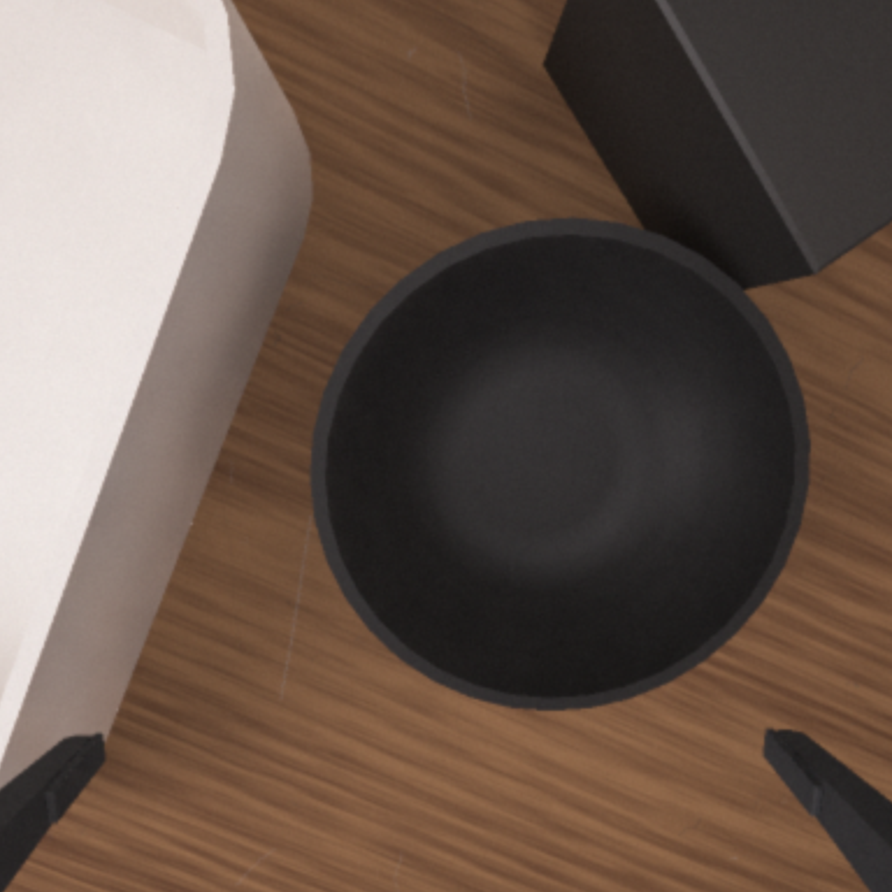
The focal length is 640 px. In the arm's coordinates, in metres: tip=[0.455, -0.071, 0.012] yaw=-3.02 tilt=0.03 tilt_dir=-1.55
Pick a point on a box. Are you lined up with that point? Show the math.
Box: at (758, 84)
Spot straight below the gripper: (434, 633)
Offset right in the picture ≈ 0.050 m
Offset up in the picture ≈ 0.101 m
Picture right, in the arm's axes = (cos(yaw), sin(yaw)) = (cos(-3.02), sin(-3.02)) = (-0.993, -0.121)
Picture up, in the arm's axes = (-sin(yaw), cos(yaw)) = (0.121, -0.993)
Move = offset right × picture right + offset up × picture up = 0.050 × (-0.993, -0.121) + 0.101 × (0.121, -0.993) = (-0.037, -0.106) m
Target = tip + move = (0.455, -0.071) + (-0.037, -0.106) = (0.418, -0.177) m
Length of the move = √((-0.037)² + (-0.106)²) = 0.112 m
Lined up (within 0.02 m)? 0.112 ≥ 0.02, so no
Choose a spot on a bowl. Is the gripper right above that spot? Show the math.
Bowl: at (560, 463)
Spot straight below the gripper: (434, 633)
Offset right in the picture ≈ 0.032 m
Offset up in the picture ≈ 0.035 m
Picture right, in the arm's axes = (cos(yaw), sin(yaw)) = (cos(-3.02), sin(-3.02)) = (-0.993, -0.121)
Picture up, in the arm's axes = (-sin(yaw), cos(yaw)) = (0.121, -0.993)
Move = offset right × picture right + offset up × picture up = 0.032 × (-0.993, -0.121) + 0.035 × (0.121, -0.993) = (-0.028, -0.039) m
Target = tip + move = (0.455, -0.071) + (-0.028, -0.039) = (0.427, -0.110) m
Length of the move = √((-0.028)² + (-0.039)²) = 0.048 m
Lined up (within 0.02 m)? 0.048 ≥ 0.02, so no
